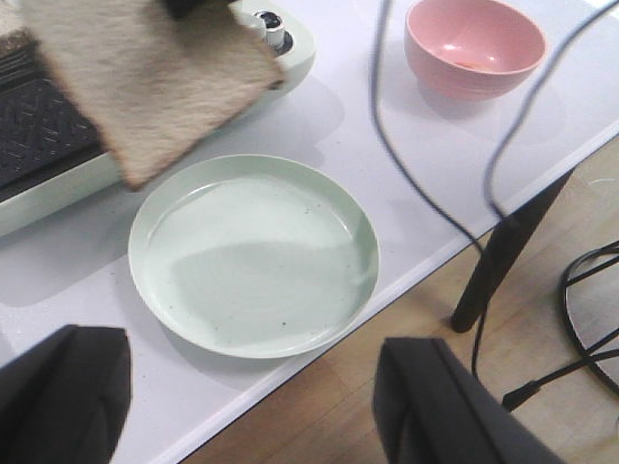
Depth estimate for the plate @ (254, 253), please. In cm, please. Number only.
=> 42.1
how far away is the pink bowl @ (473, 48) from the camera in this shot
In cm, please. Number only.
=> 58.4
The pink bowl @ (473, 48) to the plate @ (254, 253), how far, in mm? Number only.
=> 351
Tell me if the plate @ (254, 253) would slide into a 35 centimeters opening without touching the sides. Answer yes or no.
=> yes
